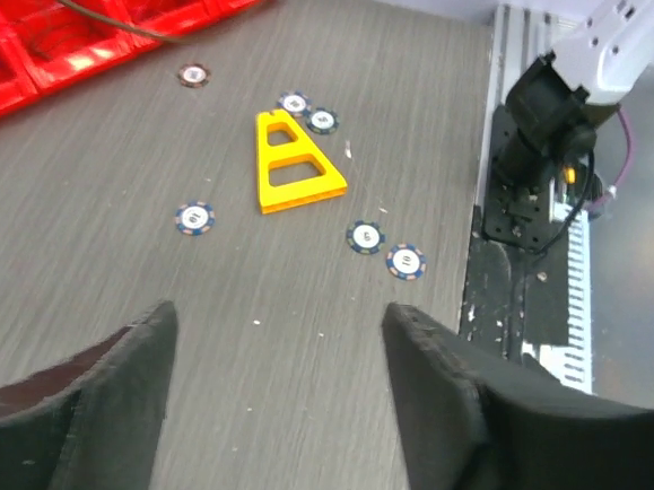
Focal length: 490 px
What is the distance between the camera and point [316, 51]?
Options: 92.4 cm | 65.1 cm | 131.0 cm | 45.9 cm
65.1 cm

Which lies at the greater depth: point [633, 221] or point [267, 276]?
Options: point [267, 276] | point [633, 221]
point [633, 221]

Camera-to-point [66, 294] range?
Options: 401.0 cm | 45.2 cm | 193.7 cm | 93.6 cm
45.2 cm

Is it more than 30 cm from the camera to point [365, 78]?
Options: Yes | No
Yes

